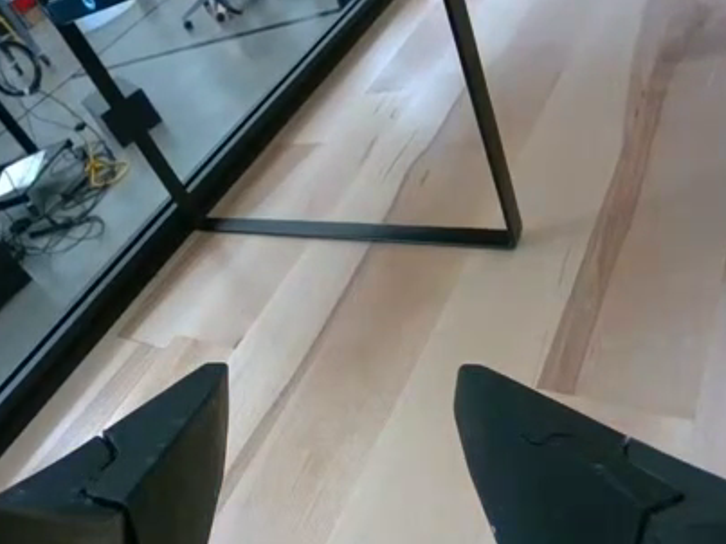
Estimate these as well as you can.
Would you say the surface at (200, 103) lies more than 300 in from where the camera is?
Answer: No
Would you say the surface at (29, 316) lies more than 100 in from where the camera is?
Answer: No
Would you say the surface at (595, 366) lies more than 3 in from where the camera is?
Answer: Yes
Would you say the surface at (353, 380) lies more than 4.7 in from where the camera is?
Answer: Yes
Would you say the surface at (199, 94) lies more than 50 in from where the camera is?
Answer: Yes
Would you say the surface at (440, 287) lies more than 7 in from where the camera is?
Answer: Yes
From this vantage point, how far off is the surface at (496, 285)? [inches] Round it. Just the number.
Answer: 9
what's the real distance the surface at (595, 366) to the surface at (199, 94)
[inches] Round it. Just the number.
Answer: 128
